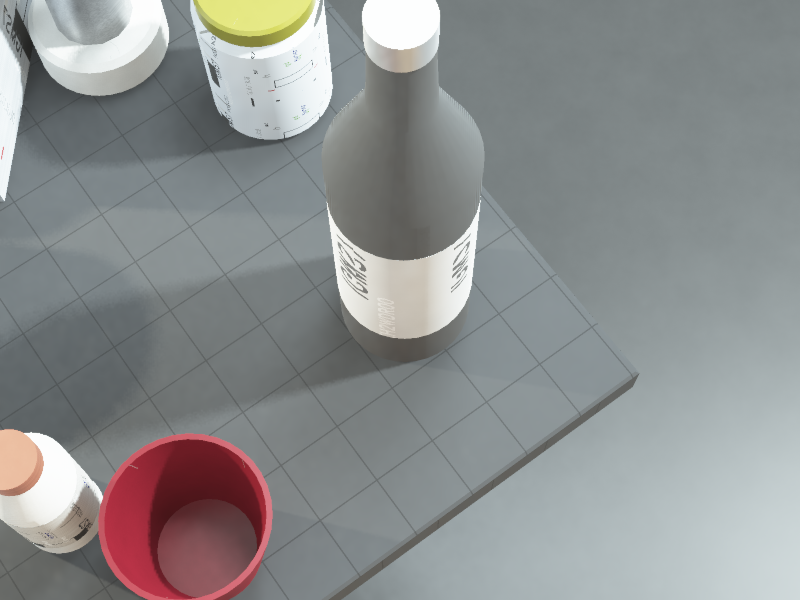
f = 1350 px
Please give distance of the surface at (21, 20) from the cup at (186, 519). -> About 0.331 m
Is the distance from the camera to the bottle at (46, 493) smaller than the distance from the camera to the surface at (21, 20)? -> Yes
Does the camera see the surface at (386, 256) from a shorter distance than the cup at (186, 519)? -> Yes
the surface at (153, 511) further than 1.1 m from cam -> No
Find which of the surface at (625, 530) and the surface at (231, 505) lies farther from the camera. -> The surface at (625, 530)
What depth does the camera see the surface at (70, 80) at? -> About 0.838 m
